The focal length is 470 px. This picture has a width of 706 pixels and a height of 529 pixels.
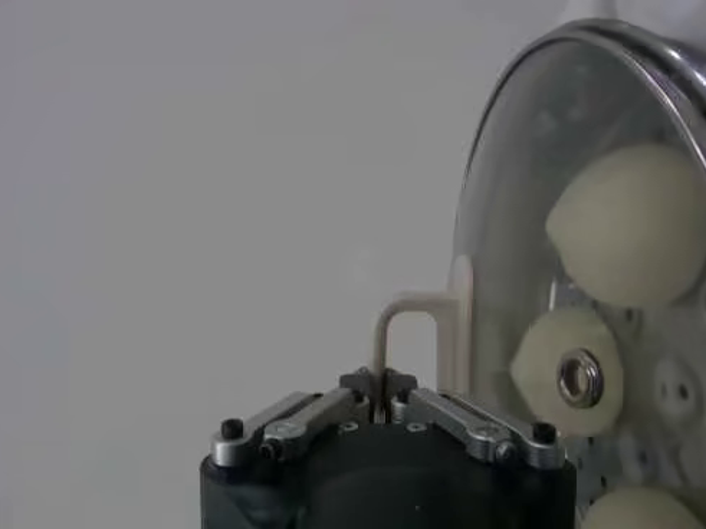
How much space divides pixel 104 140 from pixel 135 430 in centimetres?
33.6

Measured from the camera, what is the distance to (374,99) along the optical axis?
0.568 meters

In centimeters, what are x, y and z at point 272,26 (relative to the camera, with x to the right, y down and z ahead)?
(-9.6, -28.4, 56.2)

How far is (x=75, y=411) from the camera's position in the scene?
0.528 metres

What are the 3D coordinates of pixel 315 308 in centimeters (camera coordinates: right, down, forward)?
(-4.3, 5.0, 54.6)

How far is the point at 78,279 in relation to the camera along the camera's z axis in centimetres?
53.5

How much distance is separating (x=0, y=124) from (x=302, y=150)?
347 mm

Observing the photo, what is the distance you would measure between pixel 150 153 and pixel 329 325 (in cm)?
29.0

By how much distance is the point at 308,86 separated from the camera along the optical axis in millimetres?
565

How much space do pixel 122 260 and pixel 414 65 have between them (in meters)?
0.414

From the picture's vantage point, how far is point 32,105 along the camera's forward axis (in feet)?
1.767

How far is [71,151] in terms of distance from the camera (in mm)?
541

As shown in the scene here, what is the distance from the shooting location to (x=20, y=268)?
532 mm

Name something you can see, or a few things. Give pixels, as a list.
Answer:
- glass lid (519,217)

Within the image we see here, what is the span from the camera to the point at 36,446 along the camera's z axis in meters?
0.524
